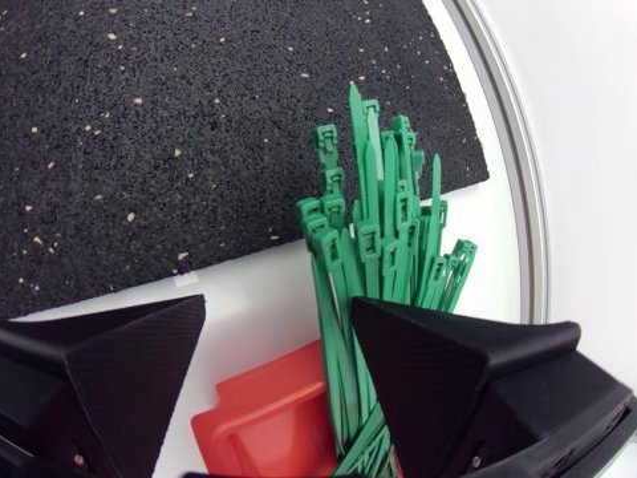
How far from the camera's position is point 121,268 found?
14.3 centimetres

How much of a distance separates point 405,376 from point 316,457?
0.671 ft

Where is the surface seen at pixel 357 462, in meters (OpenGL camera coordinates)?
(0.035, -0.166, -0.178)

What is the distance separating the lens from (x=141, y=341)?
6.3 centimetres

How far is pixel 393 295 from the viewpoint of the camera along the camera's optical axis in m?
0.127

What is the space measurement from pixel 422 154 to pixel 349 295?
2.58 inches

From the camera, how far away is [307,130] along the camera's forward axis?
0.636 ft

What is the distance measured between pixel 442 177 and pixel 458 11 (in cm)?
27.8

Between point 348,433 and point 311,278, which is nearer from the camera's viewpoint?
point 348,433

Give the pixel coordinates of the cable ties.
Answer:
(381, 226)

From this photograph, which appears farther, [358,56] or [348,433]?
[358,56]

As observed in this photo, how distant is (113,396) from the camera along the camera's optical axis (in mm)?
50

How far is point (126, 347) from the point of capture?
0.057 metres

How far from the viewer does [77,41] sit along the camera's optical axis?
0.119m

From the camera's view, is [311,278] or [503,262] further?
[503,262]

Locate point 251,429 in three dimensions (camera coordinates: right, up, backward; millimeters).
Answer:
(-45, -143, -189)

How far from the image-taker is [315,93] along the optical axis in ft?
0.645

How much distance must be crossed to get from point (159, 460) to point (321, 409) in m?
0.134
